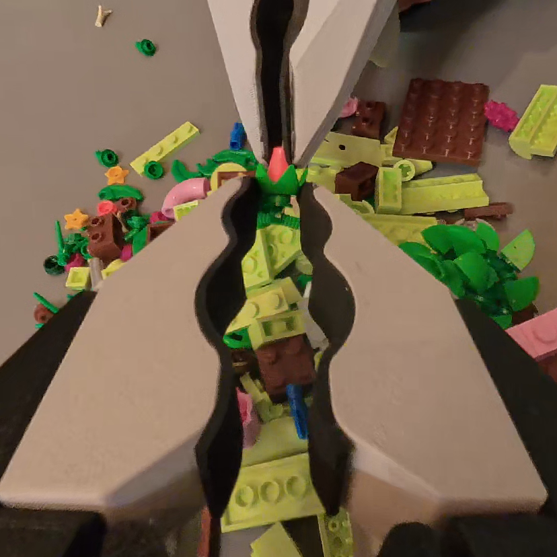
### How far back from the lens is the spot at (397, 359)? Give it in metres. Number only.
0.084

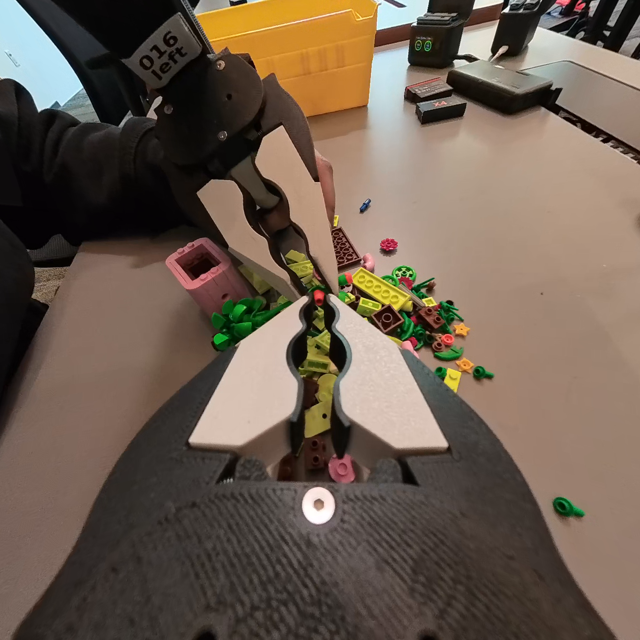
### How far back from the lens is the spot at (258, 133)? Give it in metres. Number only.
0.158

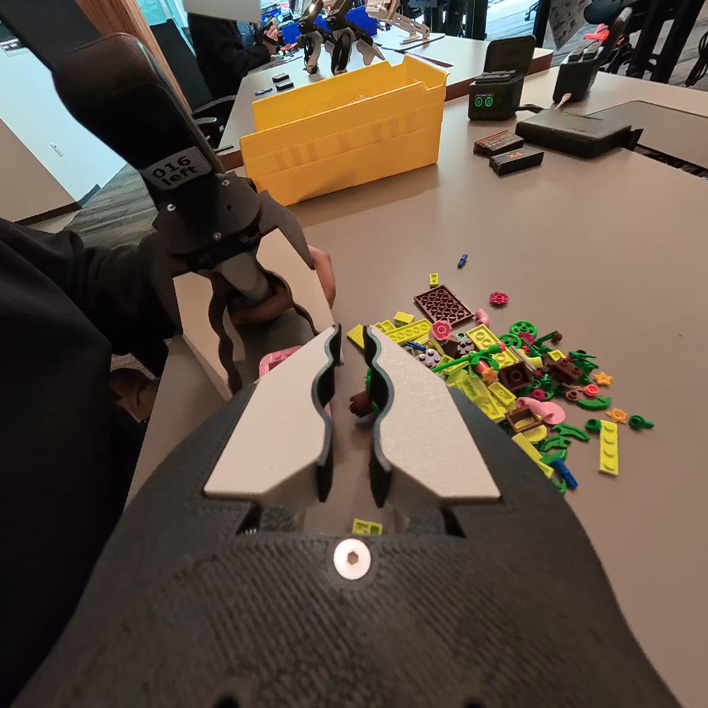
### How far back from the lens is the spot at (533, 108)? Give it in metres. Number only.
0.491

